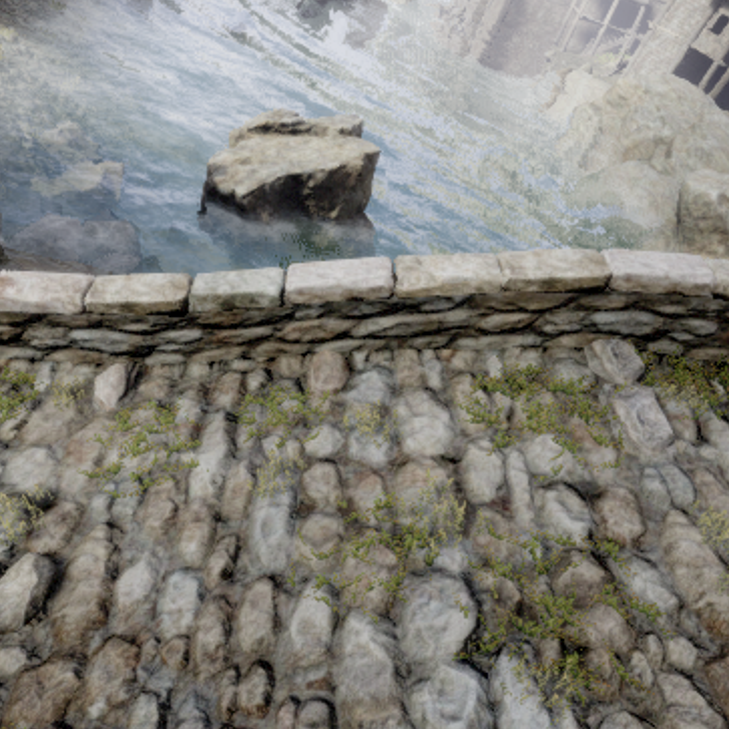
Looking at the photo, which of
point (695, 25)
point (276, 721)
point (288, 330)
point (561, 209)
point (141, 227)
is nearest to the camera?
point (276, 721)

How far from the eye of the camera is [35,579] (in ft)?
11.0

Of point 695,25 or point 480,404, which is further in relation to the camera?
point 695,25

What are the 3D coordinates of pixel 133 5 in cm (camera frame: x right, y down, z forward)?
(-667, -1023, 1957)

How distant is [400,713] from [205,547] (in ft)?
4.72

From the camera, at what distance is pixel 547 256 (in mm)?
4550

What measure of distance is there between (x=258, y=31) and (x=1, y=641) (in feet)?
81.8

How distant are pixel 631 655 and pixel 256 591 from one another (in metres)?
1.89

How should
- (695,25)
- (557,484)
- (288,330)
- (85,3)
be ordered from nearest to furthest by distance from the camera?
(557,484), (288,330), (85,3), (695,25)

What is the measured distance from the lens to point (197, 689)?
9.55ft

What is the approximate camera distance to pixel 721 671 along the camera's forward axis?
290 centimetres

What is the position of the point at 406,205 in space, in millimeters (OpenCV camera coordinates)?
(1144, -4233, 18131)

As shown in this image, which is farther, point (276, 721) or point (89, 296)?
point (89, 296)

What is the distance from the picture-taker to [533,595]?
3226 millimetres

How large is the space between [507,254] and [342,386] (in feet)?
4.81

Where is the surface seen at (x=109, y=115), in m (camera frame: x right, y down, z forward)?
(-5.29, -5.07, 13.81)

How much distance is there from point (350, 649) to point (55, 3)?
1802 cm

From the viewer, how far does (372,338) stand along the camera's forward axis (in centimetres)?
474

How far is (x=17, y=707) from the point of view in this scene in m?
2.91

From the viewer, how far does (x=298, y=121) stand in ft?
43.0

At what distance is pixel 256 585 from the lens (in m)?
3.34

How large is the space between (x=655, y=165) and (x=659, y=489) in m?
26.2

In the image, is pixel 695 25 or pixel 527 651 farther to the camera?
pixel 695 25
